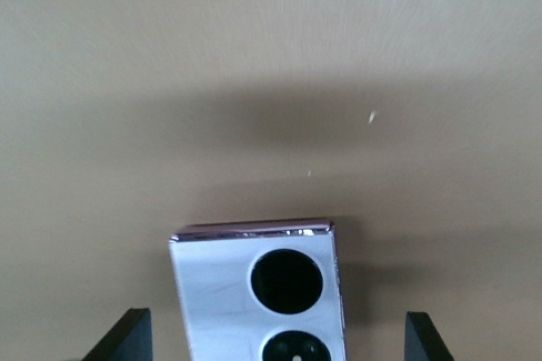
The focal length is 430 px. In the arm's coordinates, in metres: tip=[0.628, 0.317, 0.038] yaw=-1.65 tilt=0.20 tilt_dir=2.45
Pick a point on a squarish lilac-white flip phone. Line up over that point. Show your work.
Squarish lilac-white flip phone: at (259, 317)
Spot straight below the gripper: (290, 283)
Offset right in the image ≈ -0.015 m
Offset up in the image ≈ -0.017 m
Image right, in the arm's axes = (cos(yaw), sin(yaw)) = (cos(-1.65), sin(-1.65)) = (-0.079, -0.997)
Image up, in the arm's axes = (-sin(yaw), cos(yaw)) = (0.997, -0.079)
Move = offset right * image right + offset up * image up = -0.015 * (-0.079, -0.997) + (-0.017) * (0.997, -0.079) = (-0.016, 0.016) m
Goal = tip + move = (0.628, 0.317) + (-0.016, 0.016) = (0.612, 0.333) m
Distance to move = sqrt((-0.016)^2 + 0.016^2) = 0.023 m
Lined up to begin with (within 0.02 m)? 0.023 >= 0.02, so no
